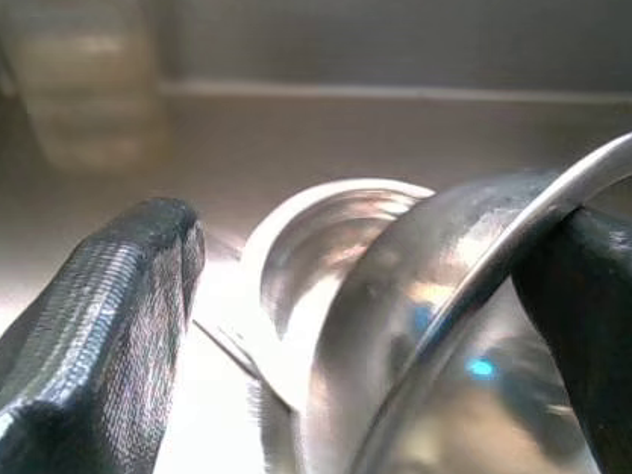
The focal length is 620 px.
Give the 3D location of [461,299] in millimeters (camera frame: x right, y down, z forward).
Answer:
(19, 8, 80)

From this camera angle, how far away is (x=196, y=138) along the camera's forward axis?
0.385m

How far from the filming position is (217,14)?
1.178ft

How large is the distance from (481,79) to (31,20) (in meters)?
0.284

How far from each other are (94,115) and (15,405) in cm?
31.0

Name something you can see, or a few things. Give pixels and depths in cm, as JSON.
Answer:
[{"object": "plastic bottle", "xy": [76, 50], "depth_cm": 30.7}]

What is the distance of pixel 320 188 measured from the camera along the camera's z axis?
32.7cm

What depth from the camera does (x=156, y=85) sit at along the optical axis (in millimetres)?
350

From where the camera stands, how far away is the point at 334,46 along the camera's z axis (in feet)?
1.261

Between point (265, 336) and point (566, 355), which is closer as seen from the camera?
point (566, 355)

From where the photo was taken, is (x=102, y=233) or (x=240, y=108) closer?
(x=102, y=233)

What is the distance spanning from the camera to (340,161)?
38.6 cm

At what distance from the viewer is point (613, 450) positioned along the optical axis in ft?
0.245

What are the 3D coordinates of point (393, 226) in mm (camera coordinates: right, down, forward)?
(15, -2, 121)

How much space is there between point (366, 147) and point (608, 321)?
0.328 m

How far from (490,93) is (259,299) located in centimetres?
23.6

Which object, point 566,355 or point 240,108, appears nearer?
point 566,355

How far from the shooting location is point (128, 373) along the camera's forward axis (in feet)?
0.224
